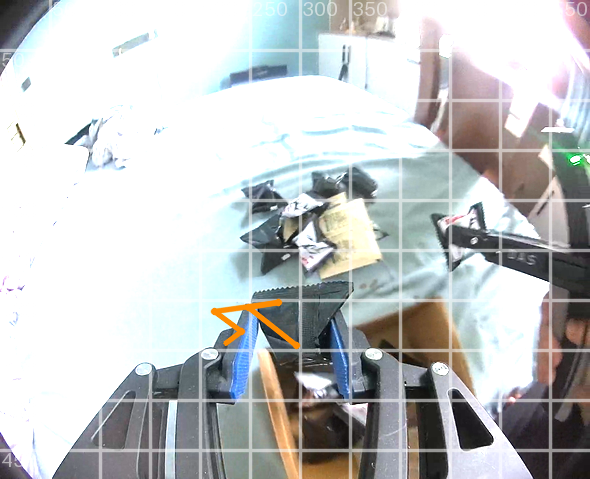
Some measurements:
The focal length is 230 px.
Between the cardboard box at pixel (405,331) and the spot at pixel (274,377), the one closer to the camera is the spot at pixel (274,377).
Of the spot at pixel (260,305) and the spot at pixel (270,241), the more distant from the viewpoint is the spot at pixel (270,241).
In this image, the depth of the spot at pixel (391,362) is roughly 2.7 inches.
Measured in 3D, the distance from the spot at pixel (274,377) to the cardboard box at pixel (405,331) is 6.4 inches.
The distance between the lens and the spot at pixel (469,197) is 13.8 inches.
